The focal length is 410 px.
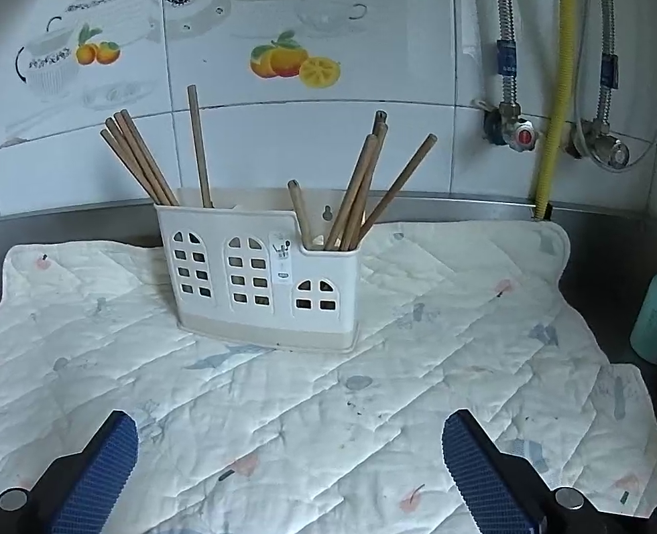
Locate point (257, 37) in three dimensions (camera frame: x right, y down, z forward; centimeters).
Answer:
(-7.3, -25.9, 40.5)

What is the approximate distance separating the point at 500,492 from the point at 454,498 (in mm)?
214

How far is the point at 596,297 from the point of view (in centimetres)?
49.1

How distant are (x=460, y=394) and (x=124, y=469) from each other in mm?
308

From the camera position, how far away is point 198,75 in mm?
424

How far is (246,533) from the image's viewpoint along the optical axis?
8.62 inches

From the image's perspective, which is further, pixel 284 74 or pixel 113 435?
pixel 284 74

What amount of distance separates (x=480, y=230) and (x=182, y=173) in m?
0.366

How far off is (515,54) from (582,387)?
1.130 ft

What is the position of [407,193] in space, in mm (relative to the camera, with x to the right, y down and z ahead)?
(95, -88, 482)

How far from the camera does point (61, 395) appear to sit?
317mm

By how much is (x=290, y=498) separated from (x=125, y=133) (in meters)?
0.327

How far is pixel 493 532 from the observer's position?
6.9 centimetres

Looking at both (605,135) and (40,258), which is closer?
(605,135)

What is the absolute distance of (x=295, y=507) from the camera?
0.785ft

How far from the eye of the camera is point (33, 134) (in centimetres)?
44.1

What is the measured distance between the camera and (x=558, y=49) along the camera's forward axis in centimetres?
39.3

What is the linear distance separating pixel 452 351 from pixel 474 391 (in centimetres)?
5.9

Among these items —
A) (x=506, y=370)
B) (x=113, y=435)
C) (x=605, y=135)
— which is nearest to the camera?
(x=113, y=435)

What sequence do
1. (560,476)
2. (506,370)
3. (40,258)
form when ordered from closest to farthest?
(560,476) → (506,370) → (40,258)

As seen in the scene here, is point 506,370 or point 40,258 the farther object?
point 40,258

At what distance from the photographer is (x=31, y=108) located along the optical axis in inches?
16.69

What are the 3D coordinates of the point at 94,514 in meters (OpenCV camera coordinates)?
(-0.049, 0.052, 0.065)
